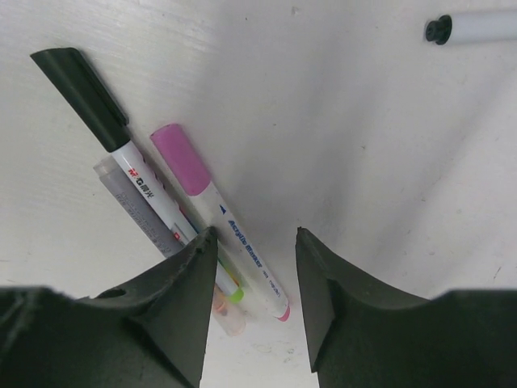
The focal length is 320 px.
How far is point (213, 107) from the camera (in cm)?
13.0
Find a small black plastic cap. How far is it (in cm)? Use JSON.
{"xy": [439, 30], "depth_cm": 11.1}
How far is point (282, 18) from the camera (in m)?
0.12
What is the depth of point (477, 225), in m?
0.16
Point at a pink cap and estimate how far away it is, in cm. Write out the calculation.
Location: (174, 147)
Opposite edges: (162, 127), (203, 190)
Size in the image = √((203 - 162)² + (190 - 127)²) = 75 px
Physical size ≈ 3.1 cm
Depth = focal length · physical size / size in the image = 320 · 3.1 / 75 = 13.2 cm
